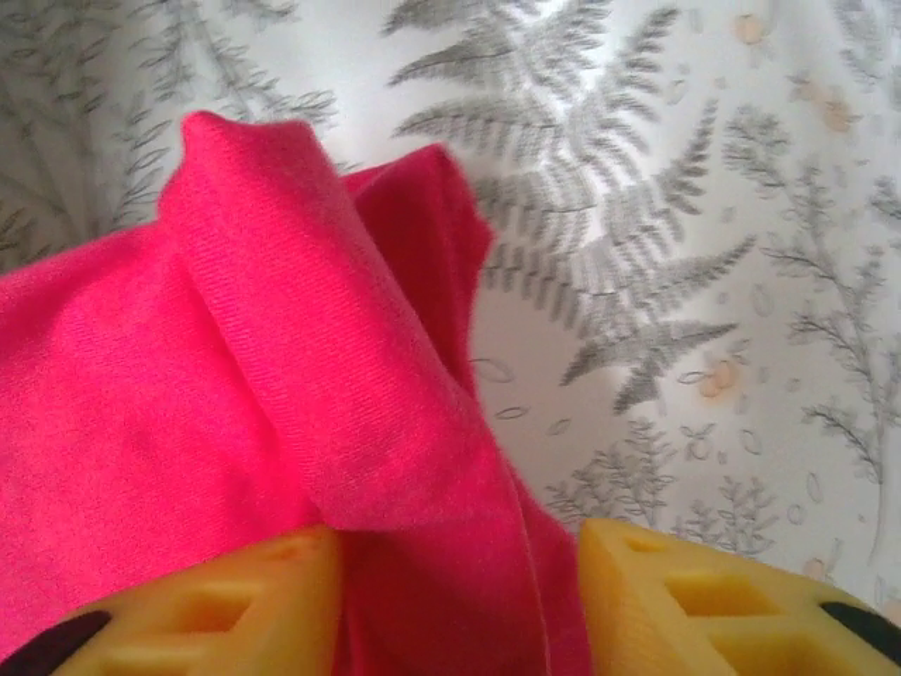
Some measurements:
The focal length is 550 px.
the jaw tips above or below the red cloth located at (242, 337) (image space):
below
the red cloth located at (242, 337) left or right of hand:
left
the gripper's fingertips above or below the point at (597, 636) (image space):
above
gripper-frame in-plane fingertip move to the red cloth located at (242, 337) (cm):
3.4 to the left, then 3.5 up
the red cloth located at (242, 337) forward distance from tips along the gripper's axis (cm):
0.9
